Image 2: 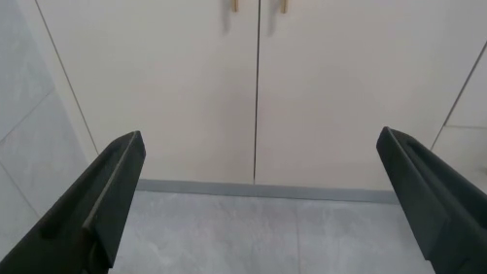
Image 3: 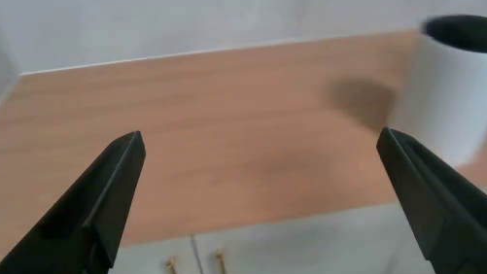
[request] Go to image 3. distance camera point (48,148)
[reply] Estimated at 582 mm.
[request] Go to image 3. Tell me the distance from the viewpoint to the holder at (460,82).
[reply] Roughly 438 mm.
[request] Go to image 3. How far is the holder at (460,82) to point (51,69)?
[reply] About 922 mm apart.
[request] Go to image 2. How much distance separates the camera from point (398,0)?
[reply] Approximately 542 mm.
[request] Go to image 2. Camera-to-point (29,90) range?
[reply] About 619 mm.
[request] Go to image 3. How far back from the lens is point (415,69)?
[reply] Roughly 485 mm from the viewpoint.
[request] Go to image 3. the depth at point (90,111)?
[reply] Somewhere near 680 mm.
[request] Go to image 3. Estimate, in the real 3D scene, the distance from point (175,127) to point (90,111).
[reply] Estimated: 209 mm.
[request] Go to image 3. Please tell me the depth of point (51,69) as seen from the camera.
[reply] Roughly 856 mm.
